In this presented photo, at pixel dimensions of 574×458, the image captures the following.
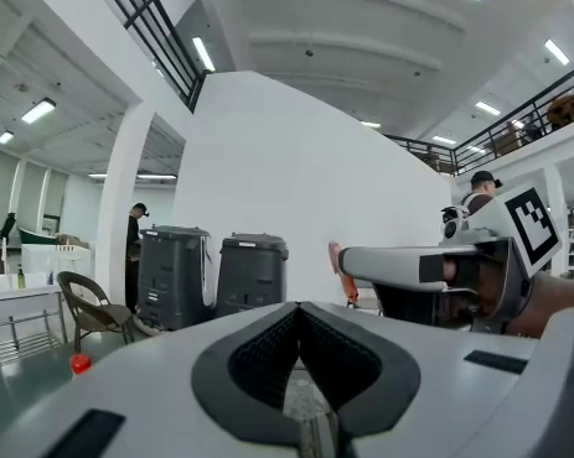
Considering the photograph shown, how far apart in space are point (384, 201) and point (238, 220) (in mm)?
1833

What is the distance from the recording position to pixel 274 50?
356.7 cm

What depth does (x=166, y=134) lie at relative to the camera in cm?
210.1

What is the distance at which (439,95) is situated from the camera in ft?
11.576

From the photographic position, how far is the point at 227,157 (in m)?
2.267

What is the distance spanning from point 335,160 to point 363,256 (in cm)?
232.4

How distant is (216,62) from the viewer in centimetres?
341.2

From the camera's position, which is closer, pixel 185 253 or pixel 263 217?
pixel 185 253

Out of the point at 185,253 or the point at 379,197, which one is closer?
the point at 185,253

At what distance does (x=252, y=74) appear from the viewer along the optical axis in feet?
7.758

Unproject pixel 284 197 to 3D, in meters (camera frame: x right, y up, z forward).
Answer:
(-0.031, 0.378, 2.205)

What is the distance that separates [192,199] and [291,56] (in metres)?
4.581

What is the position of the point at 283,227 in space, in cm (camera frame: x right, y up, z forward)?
(-4.4, 2.1, 218.4)

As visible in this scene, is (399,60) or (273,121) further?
(399,60)

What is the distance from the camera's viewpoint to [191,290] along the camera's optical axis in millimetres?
1579

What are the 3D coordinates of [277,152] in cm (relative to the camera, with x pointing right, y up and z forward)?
(-13.1, 96.5, 224.4)

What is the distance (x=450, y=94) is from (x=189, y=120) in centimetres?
609.3

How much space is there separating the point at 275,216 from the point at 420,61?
5.428 meters

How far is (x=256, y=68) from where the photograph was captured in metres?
4.232

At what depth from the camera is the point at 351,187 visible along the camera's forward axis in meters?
2.190

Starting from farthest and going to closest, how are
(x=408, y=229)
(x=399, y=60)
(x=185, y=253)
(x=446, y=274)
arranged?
(x=399, y=60), (x=408, y=229), (x=185, y=253), (x=446, y=274)

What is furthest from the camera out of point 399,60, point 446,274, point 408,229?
point 399,60

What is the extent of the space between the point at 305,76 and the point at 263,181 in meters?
4.457
